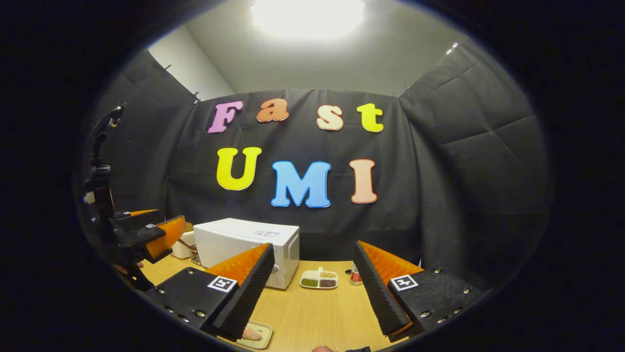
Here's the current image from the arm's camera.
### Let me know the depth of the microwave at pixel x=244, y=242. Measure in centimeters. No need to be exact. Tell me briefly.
46 centimeters.

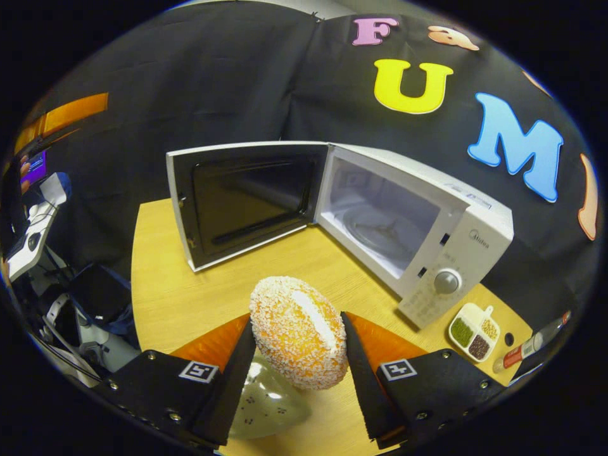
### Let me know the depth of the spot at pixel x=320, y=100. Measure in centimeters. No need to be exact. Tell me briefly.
79 centimeters.

